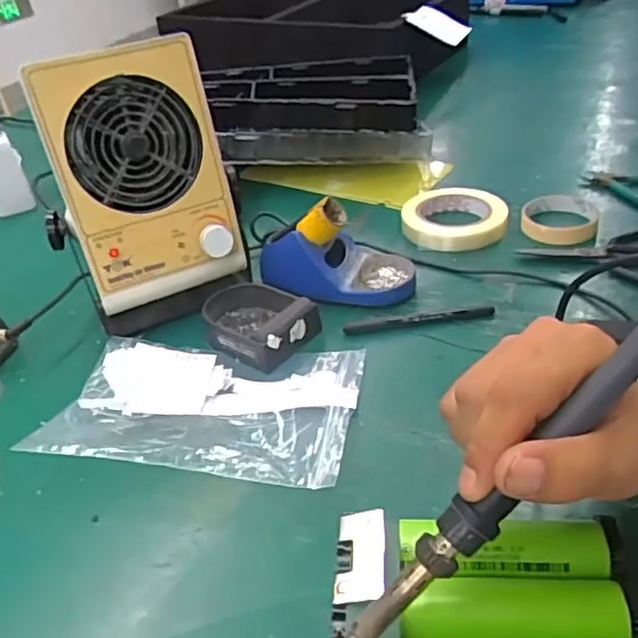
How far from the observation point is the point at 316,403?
0.505m

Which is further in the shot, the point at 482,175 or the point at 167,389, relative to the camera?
the point at 482,175

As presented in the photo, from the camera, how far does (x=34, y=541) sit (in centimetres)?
44.1

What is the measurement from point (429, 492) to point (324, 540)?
0.080m

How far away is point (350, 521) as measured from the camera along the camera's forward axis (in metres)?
0.339

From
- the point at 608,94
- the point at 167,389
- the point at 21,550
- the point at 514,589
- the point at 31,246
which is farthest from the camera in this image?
the point at 608,94

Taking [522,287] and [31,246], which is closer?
[522,287]

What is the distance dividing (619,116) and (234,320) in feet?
2.243

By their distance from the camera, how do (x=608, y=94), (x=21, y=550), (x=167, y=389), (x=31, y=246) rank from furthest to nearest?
(x=608, y=94) > (x=31, y=246) > (x=167, y=389) > (x=21, y=550)

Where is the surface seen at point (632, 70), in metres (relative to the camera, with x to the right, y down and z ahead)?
(0.553, -0.438, 1.132)

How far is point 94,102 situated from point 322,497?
0.358 m

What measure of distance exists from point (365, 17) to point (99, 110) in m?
0.928

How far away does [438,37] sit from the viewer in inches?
44.02

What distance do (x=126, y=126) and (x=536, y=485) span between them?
0.447 meters

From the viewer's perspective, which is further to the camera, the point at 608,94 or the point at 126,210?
the point at 608,94

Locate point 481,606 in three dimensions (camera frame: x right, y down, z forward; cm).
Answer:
(7.7, 13.6, 30.3)

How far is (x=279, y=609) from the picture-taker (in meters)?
0.379

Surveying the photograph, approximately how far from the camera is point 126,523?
1.460ft

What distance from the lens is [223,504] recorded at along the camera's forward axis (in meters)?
0.447

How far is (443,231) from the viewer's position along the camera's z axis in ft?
2.235

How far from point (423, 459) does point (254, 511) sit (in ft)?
0.408

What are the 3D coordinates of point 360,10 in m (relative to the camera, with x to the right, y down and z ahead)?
(0.084, -0.621, 1.291)

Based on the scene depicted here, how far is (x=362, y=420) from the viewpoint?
1.620 ft
